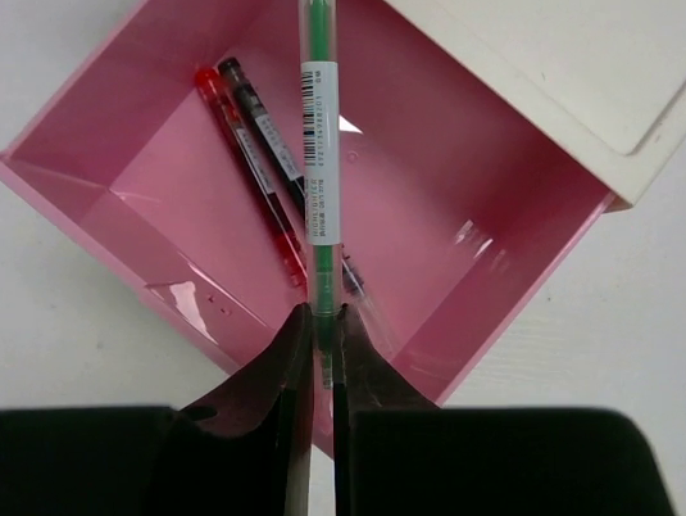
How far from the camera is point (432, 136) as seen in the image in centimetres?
21.9

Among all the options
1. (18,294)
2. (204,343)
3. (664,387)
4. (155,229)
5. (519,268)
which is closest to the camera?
(204,343)

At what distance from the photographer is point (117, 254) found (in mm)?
146

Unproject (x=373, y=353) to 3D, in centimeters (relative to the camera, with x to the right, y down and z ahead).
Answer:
(0.6, 1.9, 10.3)

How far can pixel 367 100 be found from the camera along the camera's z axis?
21.7 centimetres

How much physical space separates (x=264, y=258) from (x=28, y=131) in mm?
98

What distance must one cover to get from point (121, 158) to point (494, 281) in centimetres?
15.4

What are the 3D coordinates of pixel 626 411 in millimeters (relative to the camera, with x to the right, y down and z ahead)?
(181, 98, 322)

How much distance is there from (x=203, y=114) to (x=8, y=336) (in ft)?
0.604

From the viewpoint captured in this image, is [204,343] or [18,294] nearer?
[204,343]

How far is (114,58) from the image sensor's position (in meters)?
0.152

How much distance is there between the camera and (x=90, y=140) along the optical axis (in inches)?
6.81

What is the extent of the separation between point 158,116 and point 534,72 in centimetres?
14.2

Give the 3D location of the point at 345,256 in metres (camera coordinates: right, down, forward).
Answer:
(0.001, -0.001, 0.216)

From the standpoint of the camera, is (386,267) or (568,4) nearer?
(568,4)

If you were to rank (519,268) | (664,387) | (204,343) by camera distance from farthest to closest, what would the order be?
(664,387), (519,268), (204,343)

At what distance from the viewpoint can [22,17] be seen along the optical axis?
28.8 centimetres

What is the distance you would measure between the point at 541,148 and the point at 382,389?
0.172 meters

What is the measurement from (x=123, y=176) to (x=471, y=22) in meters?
0.149

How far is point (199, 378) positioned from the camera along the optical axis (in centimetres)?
29.7

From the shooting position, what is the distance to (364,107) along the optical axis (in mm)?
217

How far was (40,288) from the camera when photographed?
289 millimetres
